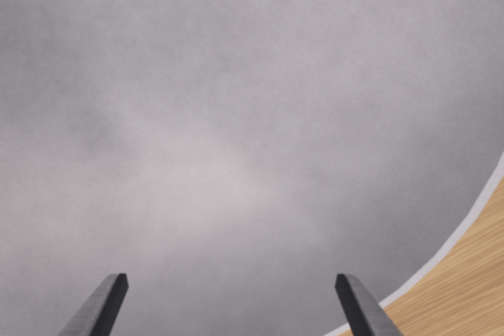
What left/right and up/down correction puts the bowl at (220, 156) dead ahead of the jaws (cm)?

left by 0.5 centimeters, up by 2.2 centimeters

If I want the fingers aimed exactly at the spot at (7, 199), how do I shift them without going forward (cm)?

left by 8.0 centimeters, up by 1.4 centimeters

alignment move for the spot at (490, 51) (cm)?

right by 5.9 centimeters, up by 6.4 centimeters

Tell me the along-axis distance from the gripper's tips to the bowl. (in cm)

approximately 4.6 centimeters

Move the end effector until it points at the spot at (353, 195) — how far in each direction, sideways and vertical (cm)?

right by 4.3 centimeters, up by 1.5 centimeters

How far must the jaws travel forward to reach the level of the spot at (490, 51) (cm)?

approximately 0.5 centimeters

